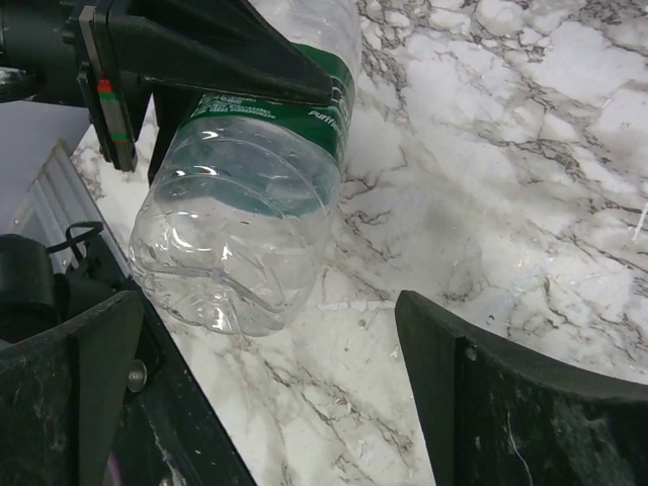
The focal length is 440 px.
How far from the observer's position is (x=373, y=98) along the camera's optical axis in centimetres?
34.6

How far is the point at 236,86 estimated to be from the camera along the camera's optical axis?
16.1 cm

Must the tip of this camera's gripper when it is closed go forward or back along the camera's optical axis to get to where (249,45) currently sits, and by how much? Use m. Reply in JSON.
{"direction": "forward", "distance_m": 0.020}

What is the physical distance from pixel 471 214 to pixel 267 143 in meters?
0.178

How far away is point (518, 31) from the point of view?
0.988ft

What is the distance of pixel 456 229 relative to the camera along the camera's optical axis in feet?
0.963

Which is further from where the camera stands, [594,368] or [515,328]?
[515,328]

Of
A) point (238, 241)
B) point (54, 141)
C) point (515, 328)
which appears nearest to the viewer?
point (238, 241)

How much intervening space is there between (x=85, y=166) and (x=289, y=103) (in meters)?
0.479

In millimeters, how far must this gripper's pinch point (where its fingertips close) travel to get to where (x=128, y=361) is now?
48

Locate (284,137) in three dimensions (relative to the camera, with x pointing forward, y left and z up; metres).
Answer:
(0.158, 0.015, 0.038)

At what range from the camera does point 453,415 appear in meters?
0.104

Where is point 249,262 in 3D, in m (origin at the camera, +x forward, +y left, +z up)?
(0.143, 0.025, -0.006)

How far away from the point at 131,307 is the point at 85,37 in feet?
0.318

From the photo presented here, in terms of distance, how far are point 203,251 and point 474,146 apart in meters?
0.221

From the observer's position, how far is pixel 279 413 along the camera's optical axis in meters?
0.328

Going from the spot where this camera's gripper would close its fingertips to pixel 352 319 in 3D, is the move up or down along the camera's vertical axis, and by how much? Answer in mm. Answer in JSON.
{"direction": "down", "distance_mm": 35}

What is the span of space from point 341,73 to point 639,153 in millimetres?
178

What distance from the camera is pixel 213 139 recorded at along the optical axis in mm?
153

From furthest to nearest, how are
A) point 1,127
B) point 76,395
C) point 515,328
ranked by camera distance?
point 1,127 → point 515,328 → point 76,395

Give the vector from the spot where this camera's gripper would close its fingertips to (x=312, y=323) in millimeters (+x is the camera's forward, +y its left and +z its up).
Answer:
(183, -11, -41)

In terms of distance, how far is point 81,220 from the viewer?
1.708ft

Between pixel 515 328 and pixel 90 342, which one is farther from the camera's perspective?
pixel 515 328

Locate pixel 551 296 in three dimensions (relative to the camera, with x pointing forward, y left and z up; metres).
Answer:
(0.259, -0.128, -0.030)

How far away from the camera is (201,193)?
0.470ft

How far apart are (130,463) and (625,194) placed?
43.7 centimetres
